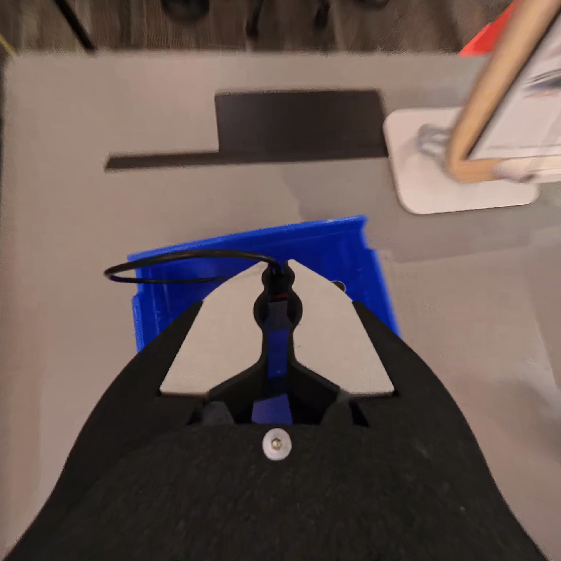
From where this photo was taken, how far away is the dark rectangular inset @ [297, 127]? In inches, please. roughly 13.6 inches
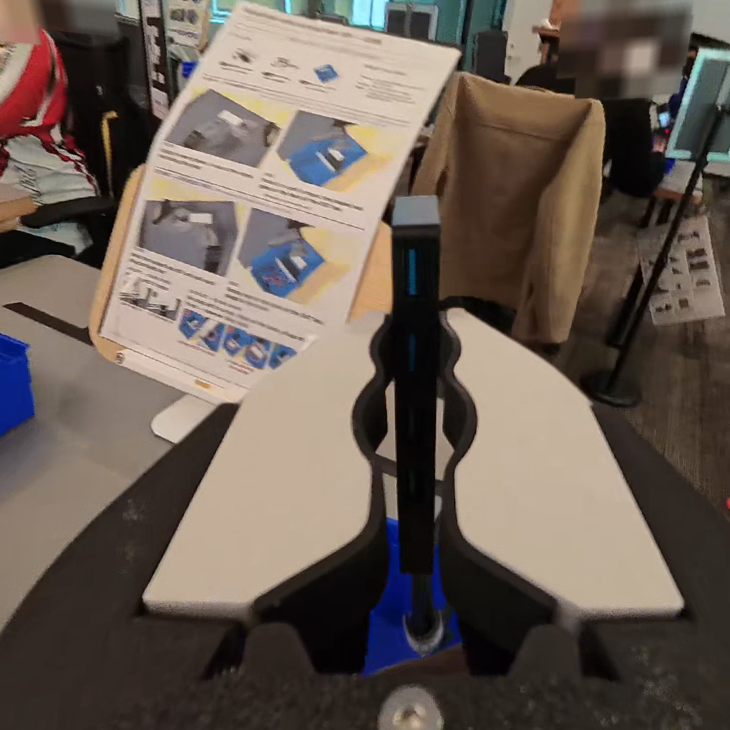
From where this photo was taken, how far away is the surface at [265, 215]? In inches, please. roughly 22.0 inches
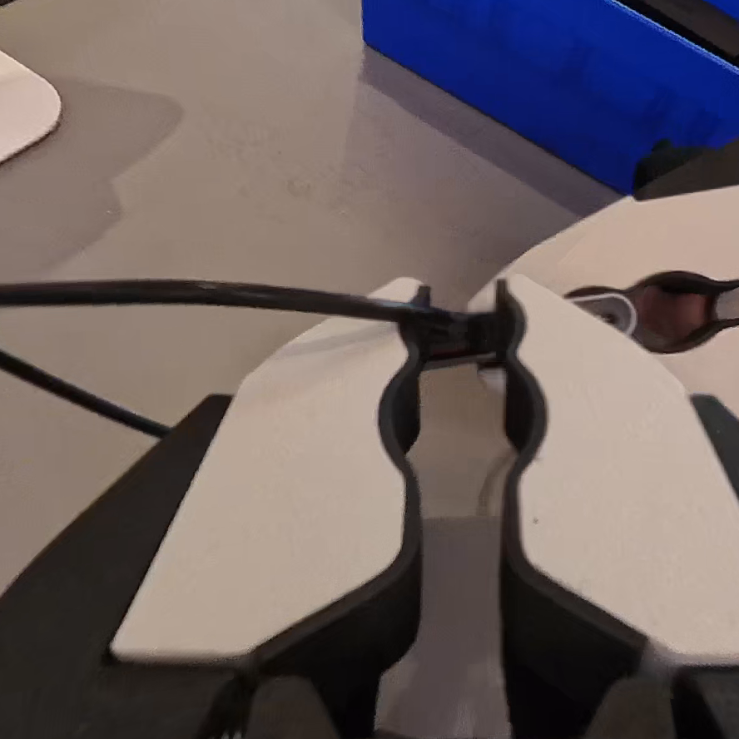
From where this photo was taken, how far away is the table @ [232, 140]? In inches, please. roughly 14.1 inches
